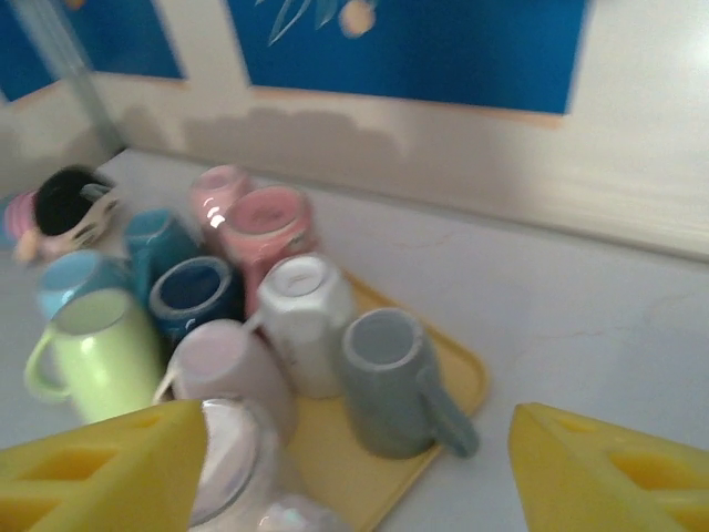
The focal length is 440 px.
- From the viewpoint of someone standing in front of the camera but facing away from the lens, on which side, left or right, does the handle seen at (451,426) sit relative to the light blue mug seen at (82,272)?
- right
- When shrinking the frame from the right edge only, which survives the crop longest, the handle seen at (451,426) or the light blue mug seen at (82,272)?
- the light blue mug
- If a level laser beam moves upward across the image from its bottom, which of the handle seen at (451,426) or the light blue mug seen at (82,272) does it cross first?
- the handle
